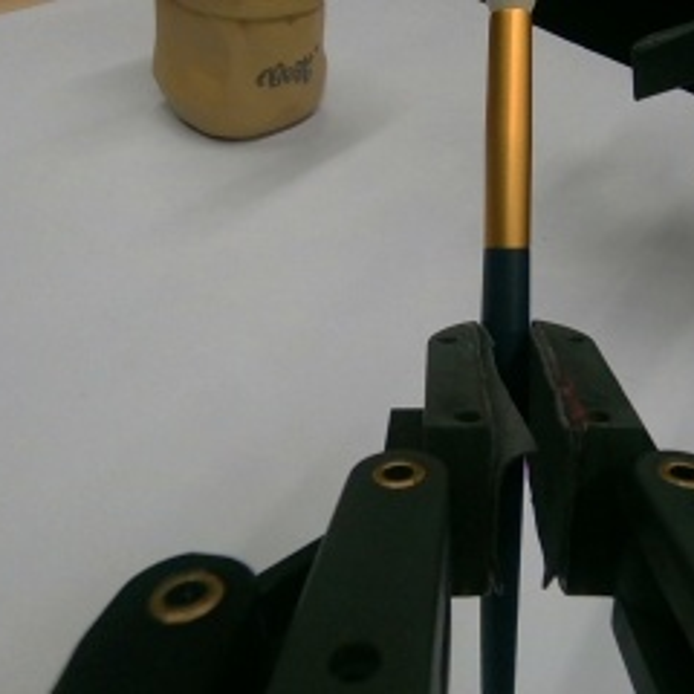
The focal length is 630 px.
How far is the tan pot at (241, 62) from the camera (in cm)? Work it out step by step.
Actual span ≈ 8.1 cm
Edges: (154, 69), (325, 69)
Apparent span = 325 − 154 = 171 px
Distance = focal length × actual span ÷ apparent span = 630 × 8.1 ÷ 171 = 29.8 cm
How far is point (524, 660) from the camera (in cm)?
17.9
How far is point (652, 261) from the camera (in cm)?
31.6
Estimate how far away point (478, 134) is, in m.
0.362
